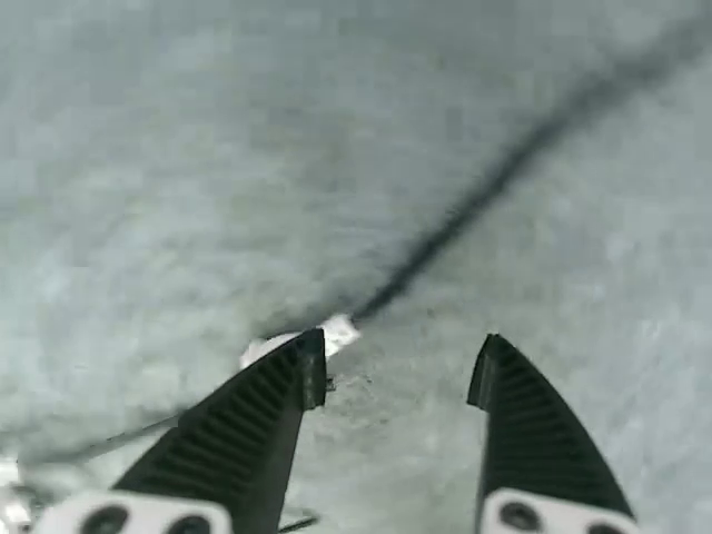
Prompt: I'd like to know how much farther the spot at pixel (186,340) is than the spot at pixel (116,180) from where the camera is. Reply in plain English.
Response: 3.2 centimetres behind.

Prompt: I'd like to know how much farther the spot at pixel (623,439) is than the spot at pixel (356,177) from where the camera is. Reply in plain English.
Response: 6.3 centimetres behind.

Prompt: How distant is the spot at pixel (401,230) from the spot at pixel (623,439)? Reply in plain English.
Response: ~13.5 centimetres

